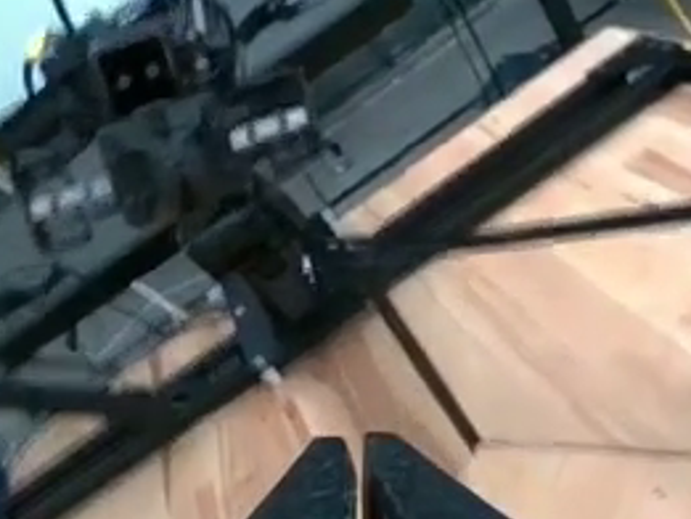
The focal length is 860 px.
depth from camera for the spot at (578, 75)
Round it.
approximately 85 cm
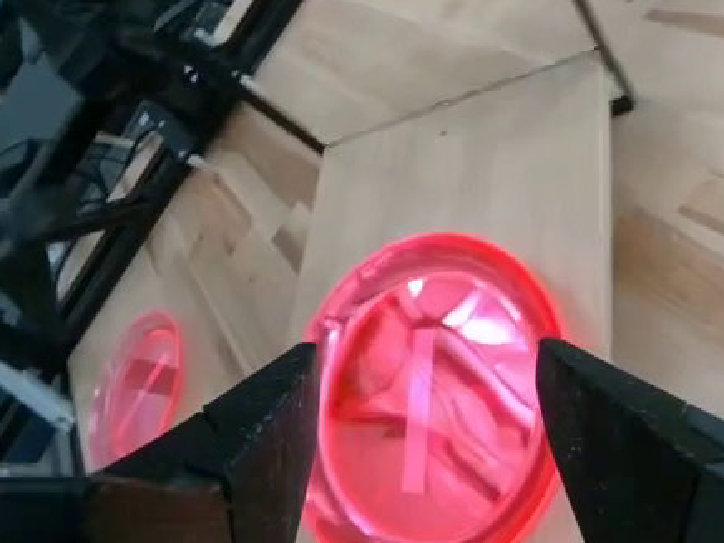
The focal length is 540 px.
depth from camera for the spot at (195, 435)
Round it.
approximately 7 cm
